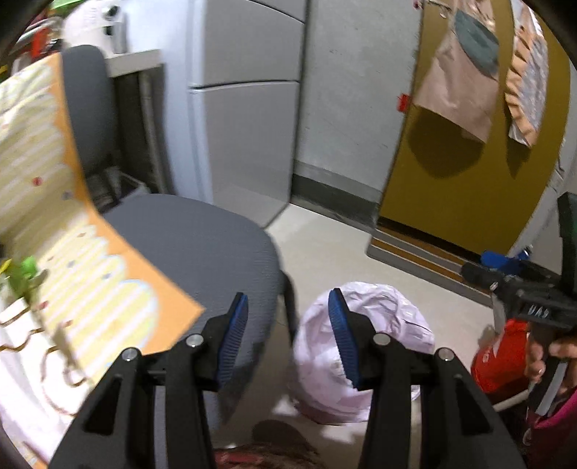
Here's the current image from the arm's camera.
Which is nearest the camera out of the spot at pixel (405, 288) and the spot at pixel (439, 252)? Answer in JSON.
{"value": "spot at pixel (405, 288)"}

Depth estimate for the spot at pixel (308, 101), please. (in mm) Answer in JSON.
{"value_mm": 857}

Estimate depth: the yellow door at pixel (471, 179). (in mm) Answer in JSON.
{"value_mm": 652}

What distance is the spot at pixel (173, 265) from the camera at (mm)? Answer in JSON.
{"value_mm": 212}

